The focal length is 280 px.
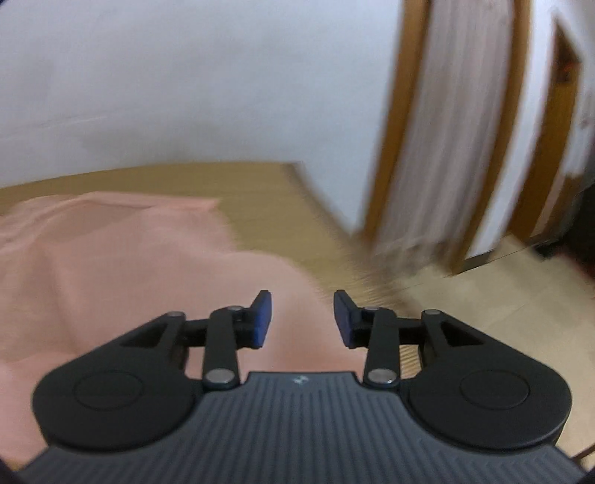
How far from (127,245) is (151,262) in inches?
2.64

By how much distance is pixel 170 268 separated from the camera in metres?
0.347

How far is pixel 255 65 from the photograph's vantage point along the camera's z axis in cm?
58.3

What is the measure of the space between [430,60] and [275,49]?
24.41 inches

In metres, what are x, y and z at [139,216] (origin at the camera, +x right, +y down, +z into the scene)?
(-0.300, -0.073, 0.440)

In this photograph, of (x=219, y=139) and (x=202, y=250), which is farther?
(x=219, y=139)

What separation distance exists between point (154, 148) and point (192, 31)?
0.321 meters

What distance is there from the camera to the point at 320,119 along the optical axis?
0.734 metres

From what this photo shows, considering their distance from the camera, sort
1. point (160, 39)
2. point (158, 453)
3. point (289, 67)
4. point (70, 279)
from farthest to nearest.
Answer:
point (289, 67) → point (160, 39) → point (70, 279) → point (158, 453)

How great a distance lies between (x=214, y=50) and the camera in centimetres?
52.1

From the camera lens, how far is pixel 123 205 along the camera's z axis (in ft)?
1.537

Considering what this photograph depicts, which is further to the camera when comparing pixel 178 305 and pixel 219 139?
pixel 219 139

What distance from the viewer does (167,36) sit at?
0.449 metres

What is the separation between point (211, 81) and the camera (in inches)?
22.27

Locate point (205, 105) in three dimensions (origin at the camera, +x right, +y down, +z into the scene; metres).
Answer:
(-0.246, -0.379, 0.591)

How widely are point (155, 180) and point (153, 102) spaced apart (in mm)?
202

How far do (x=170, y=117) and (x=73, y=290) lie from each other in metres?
0.495

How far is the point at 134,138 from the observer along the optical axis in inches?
21.85

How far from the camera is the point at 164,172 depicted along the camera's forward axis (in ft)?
2.014

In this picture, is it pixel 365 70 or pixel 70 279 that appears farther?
pixel 365 70

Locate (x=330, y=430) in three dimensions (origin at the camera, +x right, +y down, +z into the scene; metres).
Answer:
(0.005, 0.033, 0.045)

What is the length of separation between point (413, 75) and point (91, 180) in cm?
105.1

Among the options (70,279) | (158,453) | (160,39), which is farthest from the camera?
(160,39)
